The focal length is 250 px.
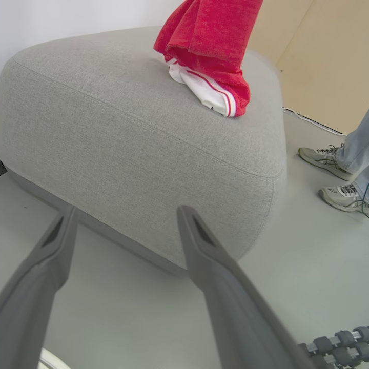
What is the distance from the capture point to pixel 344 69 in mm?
1539

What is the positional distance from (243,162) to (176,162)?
0.10m

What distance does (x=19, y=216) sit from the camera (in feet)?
1.63

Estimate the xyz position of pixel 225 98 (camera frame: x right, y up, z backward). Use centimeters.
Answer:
(6.2, 13.4, -40.3)

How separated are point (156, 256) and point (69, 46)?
43.2 centimetres

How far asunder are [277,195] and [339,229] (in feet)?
2.28

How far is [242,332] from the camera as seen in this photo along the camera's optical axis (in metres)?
0.07

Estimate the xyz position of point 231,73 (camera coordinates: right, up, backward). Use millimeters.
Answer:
(72, 172, -405)

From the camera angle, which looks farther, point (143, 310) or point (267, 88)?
point (267, 88)

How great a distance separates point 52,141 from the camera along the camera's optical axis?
15.07 inches

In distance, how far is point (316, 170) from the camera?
4.160ft

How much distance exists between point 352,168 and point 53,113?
4.113 feet

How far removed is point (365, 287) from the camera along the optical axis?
79.2 centimetres

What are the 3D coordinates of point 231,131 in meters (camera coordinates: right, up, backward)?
(0.070, 0.080, -0.400)

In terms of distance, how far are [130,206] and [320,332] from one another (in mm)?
528

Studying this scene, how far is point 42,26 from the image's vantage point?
460 millimetres

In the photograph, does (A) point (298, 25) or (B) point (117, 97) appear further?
(A) point (298, 25)

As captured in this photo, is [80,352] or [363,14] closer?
[80,352]

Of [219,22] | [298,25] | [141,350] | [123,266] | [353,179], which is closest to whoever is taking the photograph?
[219,22]

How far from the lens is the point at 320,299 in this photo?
0.69m

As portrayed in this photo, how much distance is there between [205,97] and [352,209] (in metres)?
0.92

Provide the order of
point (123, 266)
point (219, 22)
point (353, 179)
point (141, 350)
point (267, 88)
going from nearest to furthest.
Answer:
1. point (219, 22)
2. point (141, 350)
3. point (123, 266)
4. point (267, 88)
5. point (353, 179)

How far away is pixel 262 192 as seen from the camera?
1.286ft
